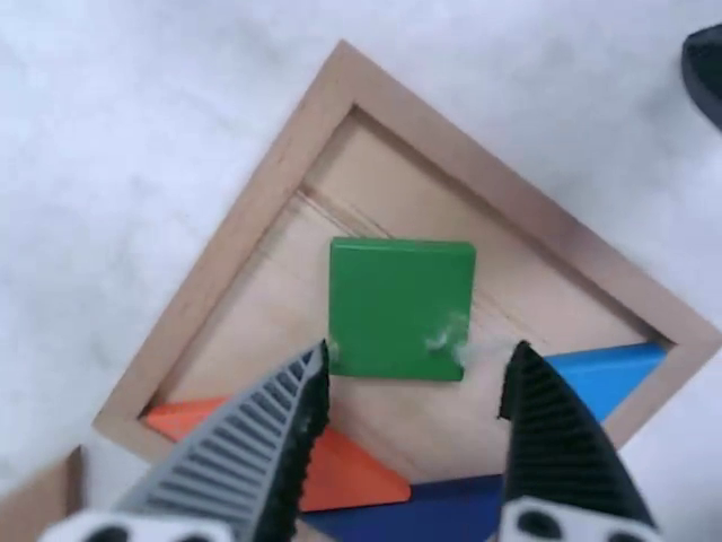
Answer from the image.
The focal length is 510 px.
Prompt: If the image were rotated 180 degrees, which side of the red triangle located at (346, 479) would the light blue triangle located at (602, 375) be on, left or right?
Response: left

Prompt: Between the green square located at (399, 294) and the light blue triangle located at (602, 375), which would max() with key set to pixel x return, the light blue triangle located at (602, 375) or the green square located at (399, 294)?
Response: the light blue triangle

